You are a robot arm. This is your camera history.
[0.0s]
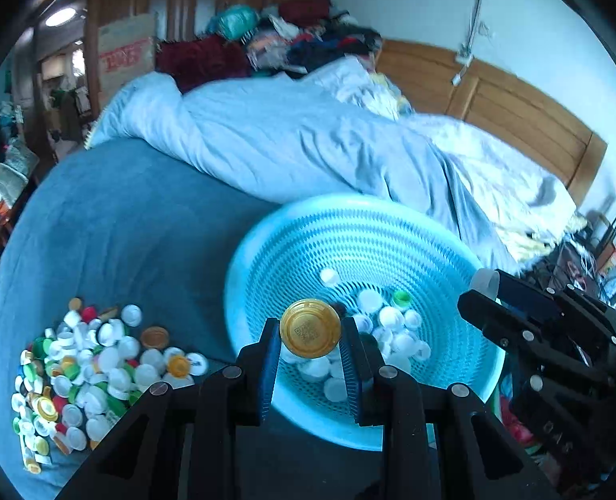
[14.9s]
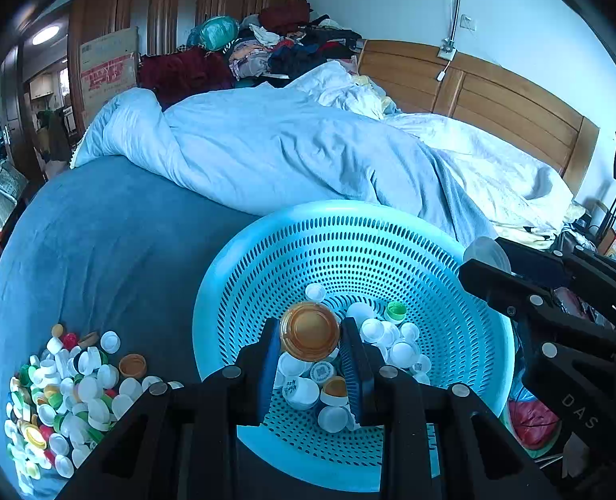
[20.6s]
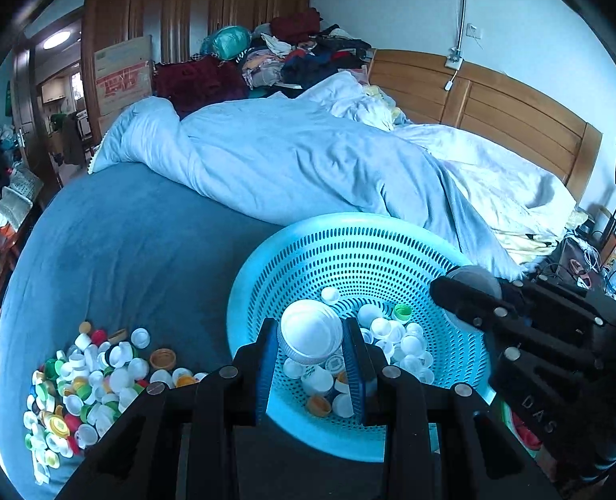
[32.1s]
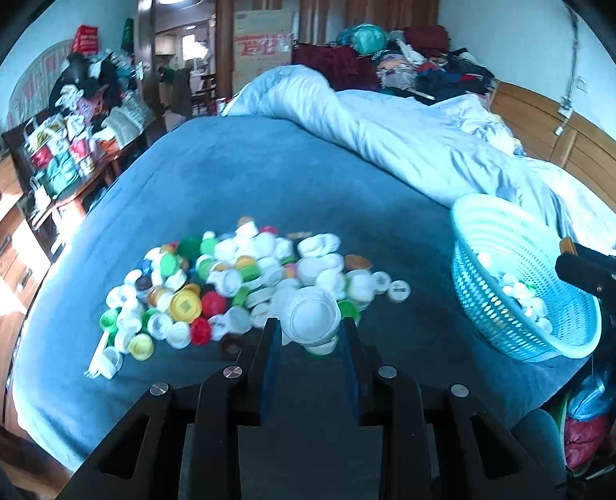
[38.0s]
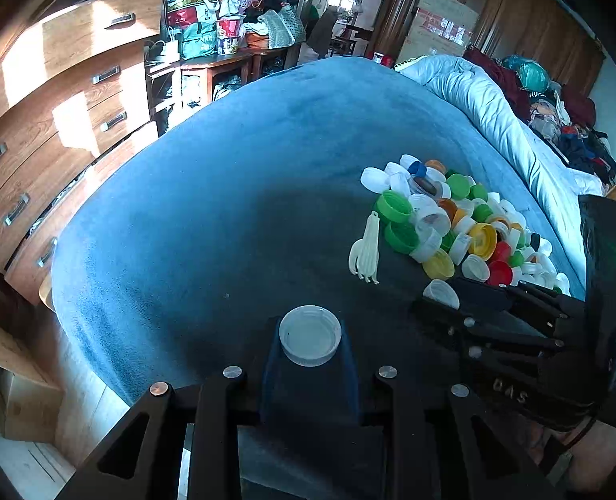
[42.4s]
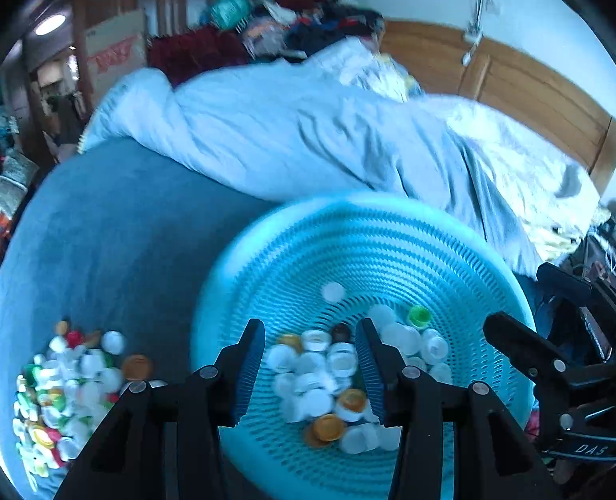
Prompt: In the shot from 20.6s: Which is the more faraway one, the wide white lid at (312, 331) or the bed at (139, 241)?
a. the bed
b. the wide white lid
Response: a

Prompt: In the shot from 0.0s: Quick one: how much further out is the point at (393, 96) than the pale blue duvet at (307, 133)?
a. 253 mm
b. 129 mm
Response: a

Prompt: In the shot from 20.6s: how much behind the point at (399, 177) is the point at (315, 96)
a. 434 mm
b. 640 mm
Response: b

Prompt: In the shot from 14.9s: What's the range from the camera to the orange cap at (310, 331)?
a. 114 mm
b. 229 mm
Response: a

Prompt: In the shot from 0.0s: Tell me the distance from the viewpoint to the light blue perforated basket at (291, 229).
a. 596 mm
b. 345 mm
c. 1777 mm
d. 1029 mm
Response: b

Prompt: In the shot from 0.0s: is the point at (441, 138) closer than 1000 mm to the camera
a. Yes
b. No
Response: a

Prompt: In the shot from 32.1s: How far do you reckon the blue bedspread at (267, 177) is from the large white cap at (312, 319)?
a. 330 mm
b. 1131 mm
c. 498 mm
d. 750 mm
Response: c

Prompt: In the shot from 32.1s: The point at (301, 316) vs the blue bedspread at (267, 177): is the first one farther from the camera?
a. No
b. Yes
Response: a

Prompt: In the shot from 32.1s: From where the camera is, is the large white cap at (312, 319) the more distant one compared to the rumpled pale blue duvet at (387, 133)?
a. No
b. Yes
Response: a

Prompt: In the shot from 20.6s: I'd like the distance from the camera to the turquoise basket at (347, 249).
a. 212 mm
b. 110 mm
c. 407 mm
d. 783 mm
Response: c

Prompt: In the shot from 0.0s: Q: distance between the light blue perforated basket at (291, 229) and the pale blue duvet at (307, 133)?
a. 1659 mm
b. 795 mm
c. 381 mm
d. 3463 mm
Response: c

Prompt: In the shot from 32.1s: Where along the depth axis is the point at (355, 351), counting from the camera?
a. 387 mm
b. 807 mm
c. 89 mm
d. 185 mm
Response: c

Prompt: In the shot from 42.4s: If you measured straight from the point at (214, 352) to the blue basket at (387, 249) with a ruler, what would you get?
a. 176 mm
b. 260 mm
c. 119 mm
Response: b

